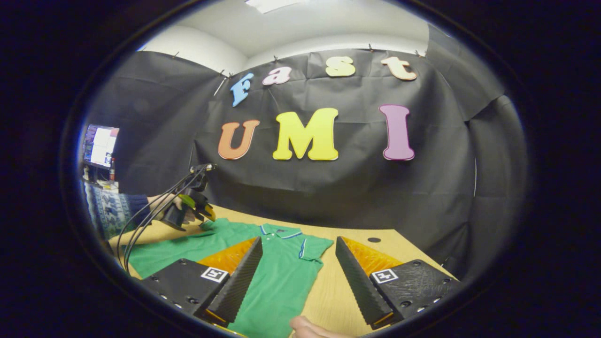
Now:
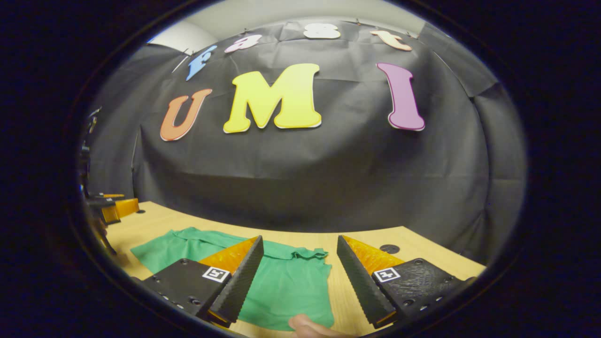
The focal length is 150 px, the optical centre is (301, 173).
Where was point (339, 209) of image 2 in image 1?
[347, 213]
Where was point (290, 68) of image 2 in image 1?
[317, 112]
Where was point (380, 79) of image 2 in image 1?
[381, 120]
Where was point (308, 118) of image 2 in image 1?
[329, 153]
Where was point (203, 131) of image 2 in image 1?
[256, 155]
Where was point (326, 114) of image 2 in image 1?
[341, 151]
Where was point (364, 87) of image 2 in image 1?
[369, 128]
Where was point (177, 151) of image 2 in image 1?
[235, 168]
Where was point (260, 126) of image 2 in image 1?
[298, 157]
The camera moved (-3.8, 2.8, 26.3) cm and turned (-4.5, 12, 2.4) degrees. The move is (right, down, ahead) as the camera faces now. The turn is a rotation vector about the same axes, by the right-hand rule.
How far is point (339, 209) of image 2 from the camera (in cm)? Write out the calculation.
In image 1: (347, 213)
Lens distortion: too large to triangulate
Depth ≈ 43.9 cm
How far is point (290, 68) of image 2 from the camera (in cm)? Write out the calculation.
In image 1: (317, 112)
Lens distortion: too large to triangulate
Depth ≈ 44.0 cm
